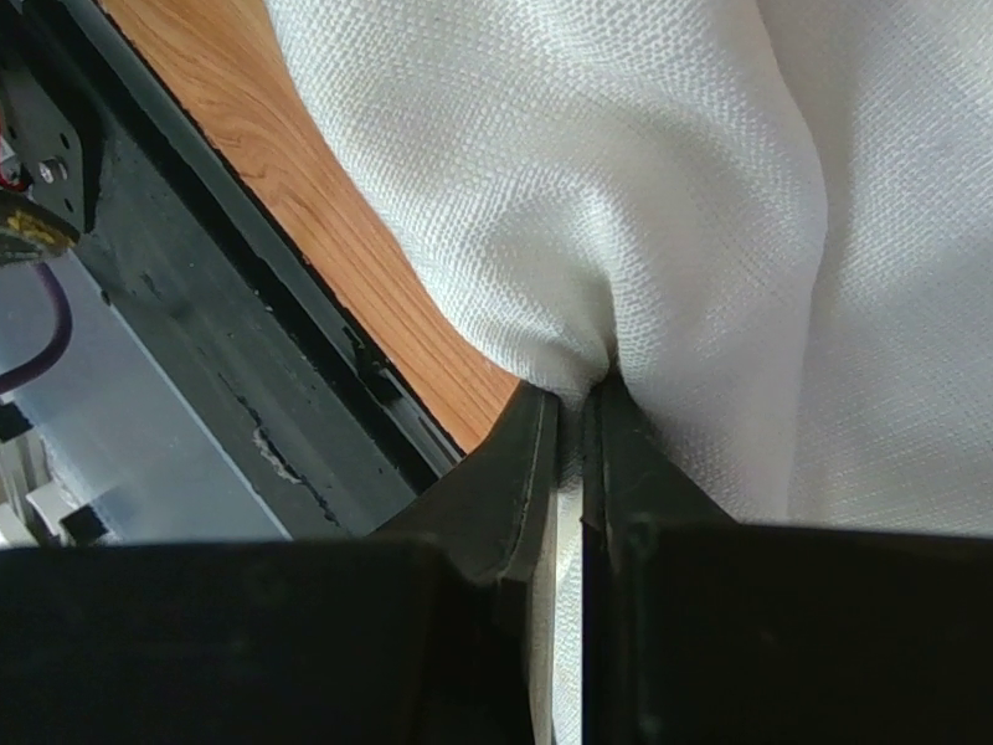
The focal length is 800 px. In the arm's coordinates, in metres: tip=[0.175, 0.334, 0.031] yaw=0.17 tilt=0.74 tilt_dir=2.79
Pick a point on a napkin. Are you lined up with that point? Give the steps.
Napkin: pixel (679, 132)
Going straight down, the gripper lands at: (603, 358)
Offset right in the picture ≈ 0.025 m
Offset up in the picture ≈ 0.056 m
Picture right, in the arm's axes = (cos(yaw), sin(yaw)) = (cos(0.17), sin(0.17)) = (0.986, 0.169)
Picture up, in the arm's axes = (-sin(yaw), cos(yaw)) = (-0.169, 0.986)
Move = offset right · picture right + offset up · picture up = 0.025 · (0.986, 0.169) + 0.056 · (-0.169, 0.986) = (0.015, 0.059) m
Target = tip + move = (0.175, 0.334) + (0.015, 0.059) = (0.190, 0.393) m
Distance to move = √(0.015² + 0.059²) = 0.061 m
Lined up (within 0.02 m)? 0.061 ≥ 0.02, so no
